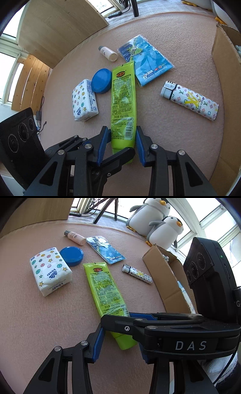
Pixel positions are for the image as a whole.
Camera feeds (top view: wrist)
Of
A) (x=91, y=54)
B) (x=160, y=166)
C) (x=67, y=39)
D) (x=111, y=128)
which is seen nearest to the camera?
(x=160, y=166)

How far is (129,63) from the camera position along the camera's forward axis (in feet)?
0.466

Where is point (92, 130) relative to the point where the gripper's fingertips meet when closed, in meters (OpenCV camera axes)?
(-0.057, 0.015, 0.042)

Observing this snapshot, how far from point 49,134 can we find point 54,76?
32.6 centimetres

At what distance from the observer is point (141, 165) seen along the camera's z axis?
0.111m

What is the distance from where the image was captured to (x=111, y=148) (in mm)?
142

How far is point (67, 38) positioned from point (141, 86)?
0.421m

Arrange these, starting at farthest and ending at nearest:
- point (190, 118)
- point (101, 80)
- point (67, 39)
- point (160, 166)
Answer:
point (67, 39)
point (101, 80)
point (190, 118)
point (160, 166)

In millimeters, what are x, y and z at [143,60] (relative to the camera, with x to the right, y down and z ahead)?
(36, -71, 135)

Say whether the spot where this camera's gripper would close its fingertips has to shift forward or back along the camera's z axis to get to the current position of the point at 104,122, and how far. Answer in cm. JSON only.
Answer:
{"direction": "forward", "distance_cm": 3.0}

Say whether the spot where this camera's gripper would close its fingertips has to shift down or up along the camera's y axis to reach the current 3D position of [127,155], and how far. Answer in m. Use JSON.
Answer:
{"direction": "down", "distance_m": 0.018}

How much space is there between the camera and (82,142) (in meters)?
0.123

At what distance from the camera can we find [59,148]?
110mm

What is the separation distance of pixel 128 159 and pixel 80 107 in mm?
122

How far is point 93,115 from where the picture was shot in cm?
16.6

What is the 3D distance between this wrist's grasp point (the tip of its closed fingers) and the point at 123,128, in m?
0.013

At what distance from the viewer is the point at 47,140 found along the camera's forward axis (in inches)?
13.05

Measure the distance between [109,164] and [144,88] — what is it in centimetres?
11.0

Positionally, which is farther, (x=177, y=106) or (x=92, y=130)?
(x=92, y=130)

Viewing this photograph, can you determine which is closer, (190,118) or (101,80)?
(190,118)

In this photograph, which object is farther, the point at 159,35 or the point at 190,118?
the point at 159,35

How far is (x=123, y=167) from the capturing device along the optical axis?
12.3cm

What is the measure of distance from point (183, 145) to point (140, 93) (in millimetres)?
95

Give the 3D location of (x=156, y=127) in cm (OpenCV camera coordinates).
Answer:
(4.6, 3.0, 11.3)

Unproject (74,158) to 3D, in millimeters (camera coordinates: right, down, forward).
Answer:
(-41, 48, 65)

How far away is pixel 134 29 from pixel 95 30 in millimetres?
191

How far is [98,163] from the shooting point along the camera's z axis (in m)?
0.063
